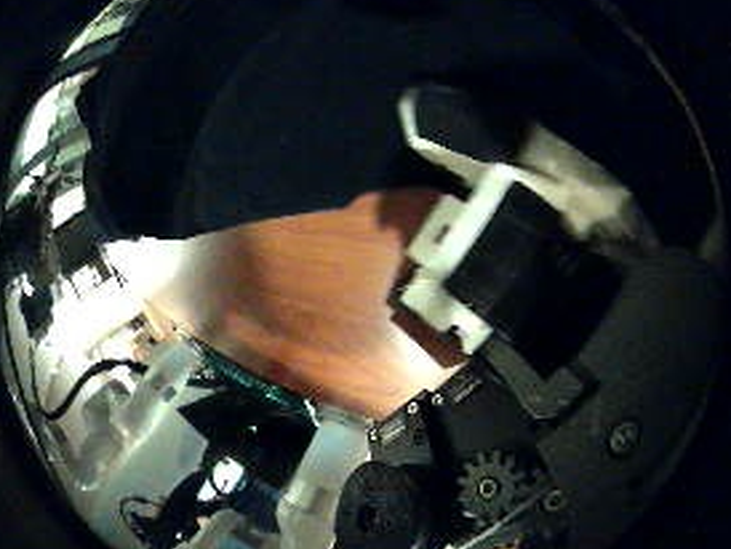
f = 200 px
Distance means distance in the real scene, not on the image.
I'm wondering how far the point at (321, 161) is from the point at (345, 454). -> Just about 36.4 cm.
Give me the range from the camera to the point at (342, 142). -> Roughly 6.0 cm from the viewpoint.
farther from camera: the point at (209, 337) than the point at (300, 222)? True or false? -> true
Which is the more faraway one, the point at (345, 454) or the point at (337, 139)? -> The point at (345, 454) is farther.
what depth is the point at (294, 427) at -> Looks like 40.6 cm.
Next, the distance between the point at (294, 427) and the point at (300, 222). -> Close to 53.7 cm.
What's the depth to the point at (321, 161)? -> That's 6.5 cm.
